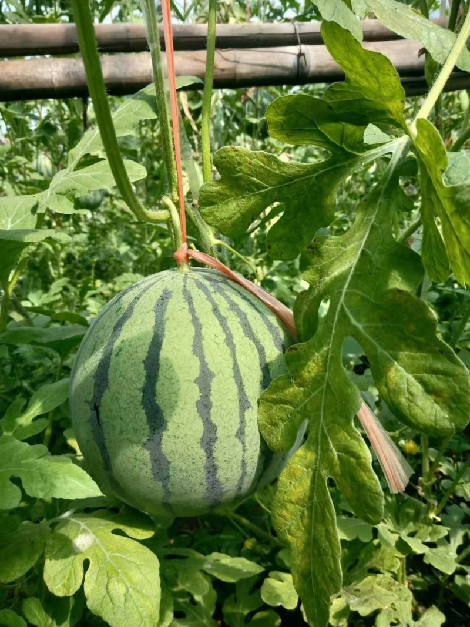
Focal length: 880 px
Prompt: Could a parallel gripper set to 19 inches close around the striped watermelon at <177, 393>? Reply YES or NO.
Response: YES

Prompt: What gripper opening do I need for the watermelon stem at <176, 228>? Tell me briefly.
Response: Something like 0.3 inches.

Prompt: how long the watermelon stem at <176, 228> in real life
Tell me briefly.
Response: Somewhere around 2.5 inches.

